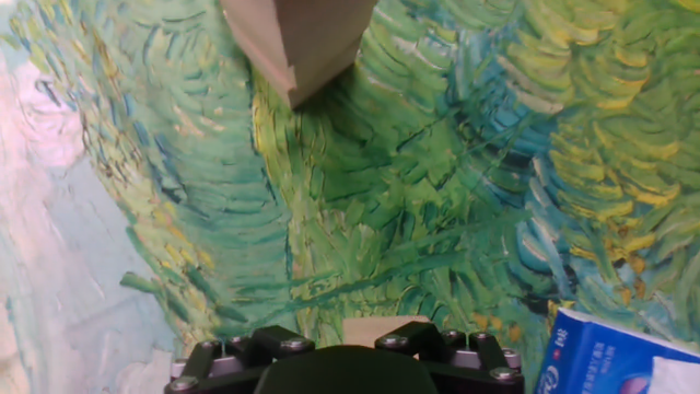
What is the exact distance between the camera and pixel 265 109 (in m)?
0.349

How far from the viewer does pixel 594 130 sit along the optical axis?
14.45 inches

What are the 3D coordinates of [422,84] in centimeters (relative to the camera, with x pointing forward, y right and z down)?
(35.9, 5.0, -7.8)

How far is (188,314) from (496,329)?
0.706 feet

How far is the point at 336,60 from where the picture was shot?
0.312 meters

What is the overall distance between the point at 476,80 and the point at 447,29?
1.69 inches

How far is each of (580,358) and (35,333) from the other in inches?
14.06

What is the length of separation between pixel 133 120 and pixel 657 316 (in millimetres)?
400

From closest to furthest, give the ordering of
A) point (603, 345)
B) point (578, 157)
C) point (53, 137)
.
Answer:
point (603, 345) → point (53, 137) → point (578, 157)

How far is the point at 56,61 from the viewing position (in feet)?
1.112

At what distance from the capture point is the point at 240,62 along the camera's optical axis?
13.73 inches

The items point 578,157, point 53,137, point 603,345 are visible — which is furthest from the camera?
point 578,157

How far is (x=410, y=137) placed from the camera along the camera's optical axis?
357 millimetres

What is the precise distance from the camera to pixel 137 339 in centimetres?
33.6

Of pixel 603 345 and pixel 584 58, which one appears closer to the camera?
pixel 603 345

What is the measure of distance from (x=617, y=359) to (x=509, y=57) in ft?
0.713

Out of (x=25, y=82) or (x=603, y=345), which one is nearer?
(x=603, y=345)

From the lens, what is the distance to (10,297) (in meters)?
0.330

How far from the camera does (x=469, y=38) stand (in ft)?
1.189

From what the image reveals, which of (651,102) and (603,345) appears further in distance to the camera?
(651,102)

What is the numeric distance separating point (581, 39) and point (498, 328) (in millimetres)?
221

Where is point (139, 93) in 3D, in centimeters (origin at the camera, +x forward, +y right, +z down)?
(34.2, -14.8, -6.8)

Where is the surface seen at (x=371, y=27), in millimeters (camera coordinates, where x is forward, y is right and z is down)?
(356, 13, -118)
